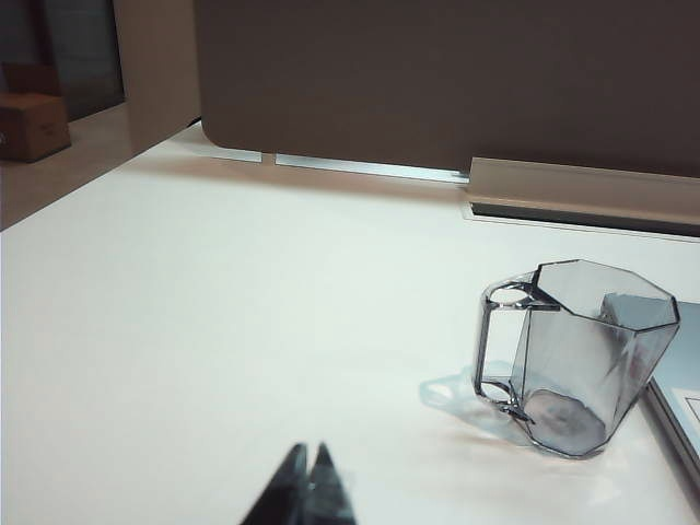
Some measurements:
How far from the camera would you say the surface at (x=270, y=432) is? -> 0.309 m.
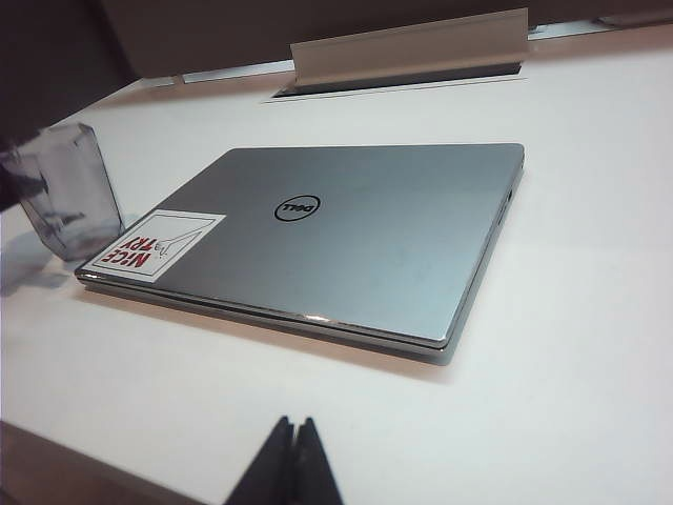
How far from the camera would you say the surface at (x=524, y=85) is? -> 0.555 m.
